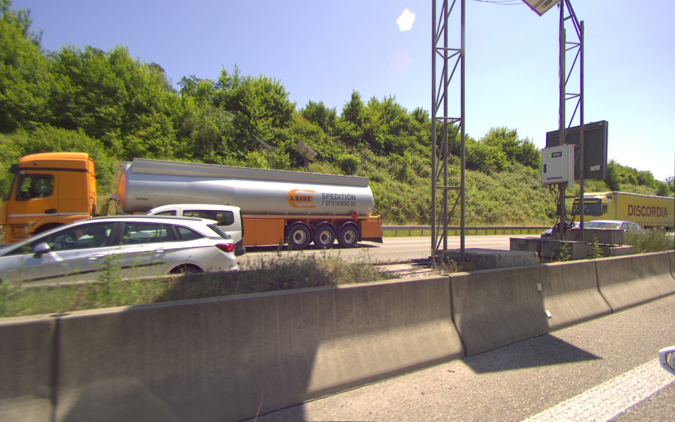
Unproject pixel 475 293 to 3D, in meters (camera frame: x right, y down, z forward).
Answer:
(1.63, 0.92, 4.18)

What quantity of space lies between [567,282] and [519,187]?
47859mm

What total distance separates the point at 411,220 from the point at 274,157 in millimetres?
14156

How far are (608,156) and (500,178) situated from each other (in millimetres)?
44361

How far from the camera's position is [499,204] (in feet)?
134

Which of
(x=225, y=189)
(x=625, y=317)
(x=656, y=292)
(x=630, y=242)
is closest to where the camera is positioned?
(x=625, y=317)

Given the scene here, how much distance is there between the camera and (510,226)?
33763mm

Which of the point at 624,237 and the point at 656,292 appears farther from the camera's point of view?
the point at 624,237

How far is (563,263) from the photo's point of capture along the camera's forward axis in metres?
5.28

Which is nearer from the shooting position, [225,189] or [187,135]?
[225,189]

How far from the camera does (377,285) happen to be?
3419 mm

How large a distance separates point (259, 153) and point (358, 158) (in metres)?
11.7

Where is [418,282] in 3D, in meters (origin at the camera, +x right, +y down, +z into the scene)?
(0.84, 0.71, 3.72)

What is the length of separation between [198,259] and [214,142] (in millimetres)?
27161

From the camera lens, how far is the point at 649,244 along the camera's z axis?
26.3 ft

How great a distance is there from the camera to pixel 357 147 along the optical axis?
39.9 metres

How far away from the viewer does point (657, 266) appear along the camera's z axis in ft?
24.2

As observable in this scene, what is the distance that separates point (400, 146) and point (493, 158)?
18826 millimetres

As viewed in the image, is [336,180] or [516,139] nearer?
[336,180]

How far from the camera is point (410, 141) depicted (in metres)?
43.2

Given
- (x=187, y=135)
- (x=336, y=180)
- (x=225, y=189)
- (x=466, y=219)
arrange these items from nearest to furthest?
(x=225, y=189), (x=336, y=180), (x=187, y=135), (x=466, y=219)

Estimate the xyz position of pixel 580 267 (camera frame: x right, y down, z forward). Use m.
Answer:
(3.85, 0.83, 5.53)

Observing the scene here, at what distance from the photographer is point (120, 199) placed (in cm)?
1280
